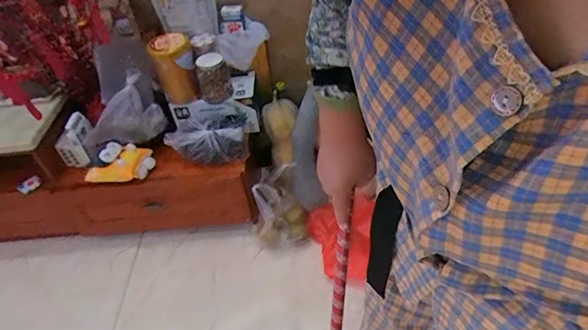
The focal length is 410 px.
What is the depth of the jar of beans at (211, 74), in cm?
128.7
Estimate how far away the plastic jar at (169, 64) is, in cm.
126.5
